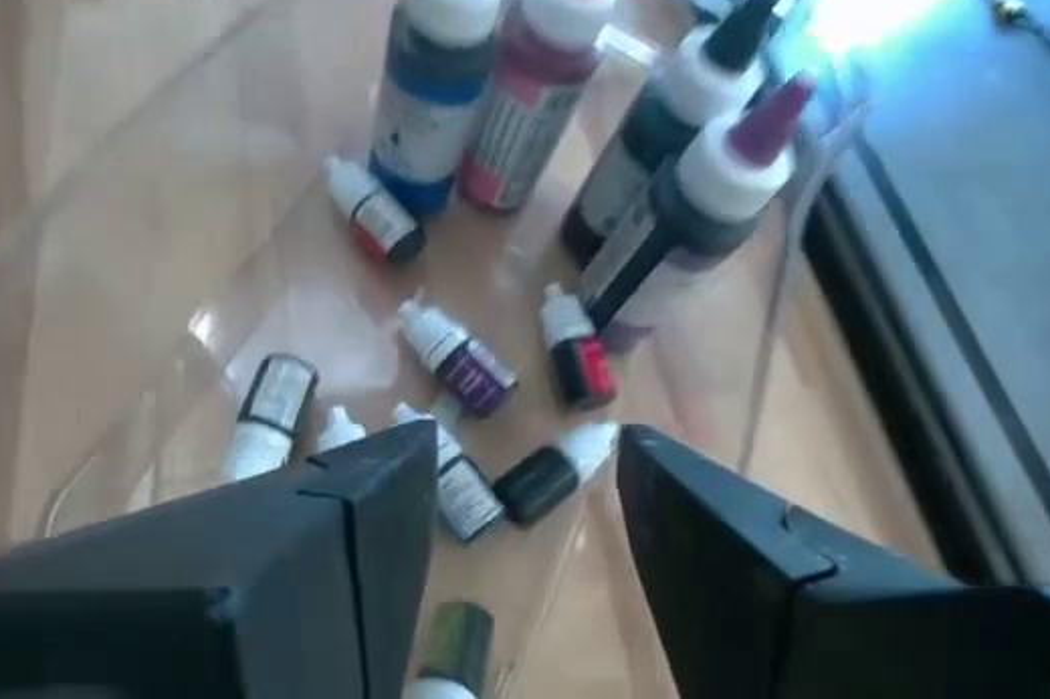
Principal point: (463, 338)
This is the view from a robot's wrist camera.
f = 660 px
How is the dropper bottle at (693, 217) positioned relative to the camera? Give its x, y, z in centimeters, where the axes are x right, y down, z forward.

(6.3, -3.5, 18.7)

